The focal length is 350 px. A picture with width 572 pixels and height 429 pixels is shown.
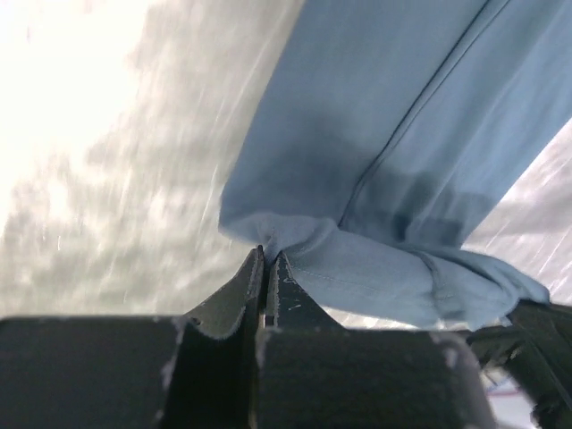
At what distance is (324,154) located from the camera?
0.736ft

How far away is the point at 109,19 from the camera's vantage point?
15.8 centimetres

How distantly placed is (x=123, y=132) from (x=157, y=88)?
0.031m

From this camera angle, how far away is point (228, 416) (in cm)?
6.3

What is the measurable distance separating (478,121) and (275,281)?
20.6 cm

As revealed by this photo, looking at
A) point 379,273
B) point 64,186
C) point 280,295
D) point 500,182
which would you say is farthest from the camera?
point 500,182

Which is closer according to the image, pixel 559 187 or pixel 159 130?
pixel 159 130

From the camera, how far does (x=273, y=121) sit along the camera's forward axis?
20.3cm

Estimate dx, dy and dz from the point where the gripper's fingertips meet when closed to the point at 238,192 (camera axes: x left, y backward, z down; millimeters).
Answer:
(23, -71, -33)

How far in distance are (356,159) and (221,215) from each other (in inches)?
3.81

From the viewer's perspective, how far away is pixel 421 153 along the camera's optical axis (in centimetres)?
24.0

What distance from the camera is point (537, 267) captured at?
369 millimetres

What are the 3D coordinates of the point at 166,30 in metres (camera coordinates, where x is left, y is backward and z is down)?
(0.057, -0.166, -0.089)

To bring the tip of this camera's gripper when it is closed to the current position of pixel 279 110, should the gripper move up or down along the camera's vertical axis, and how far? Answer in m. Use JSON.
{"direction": "up", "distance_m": 0.079}

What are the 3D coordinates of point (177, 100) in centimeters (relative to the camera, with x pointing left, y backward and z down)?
(5.7, -18.5, -6.2)

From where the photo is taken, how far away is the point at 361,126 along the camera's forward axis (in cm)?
22.0

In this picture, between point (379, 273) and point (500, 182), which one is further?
point (500, 182)

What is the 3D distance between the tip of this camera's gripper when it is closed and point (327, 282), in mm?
35

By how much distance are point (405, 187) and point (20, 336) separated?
24.8 cm

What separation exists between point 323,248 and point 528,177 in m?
0.231

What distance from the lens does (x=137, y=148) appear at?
19.4cm

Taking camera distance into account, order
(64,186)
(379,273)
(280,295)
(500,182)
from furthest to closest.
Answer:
(500,182)
(64,186)
(379,273)
(280,295)

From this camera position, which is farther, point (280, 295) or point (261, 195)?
point (261, 195)

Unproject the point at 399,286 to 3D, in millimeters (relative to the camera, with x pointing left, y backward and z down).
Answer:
(-60, -182, 36)

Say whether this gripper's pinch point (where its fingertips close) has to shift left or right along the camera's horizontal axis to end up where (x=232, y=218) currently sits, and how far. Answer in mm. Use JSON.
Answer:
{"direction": "left", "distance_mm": 28}

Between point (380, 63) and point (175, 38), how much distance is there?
0.367ft

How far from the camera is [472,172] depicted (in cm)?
26.3
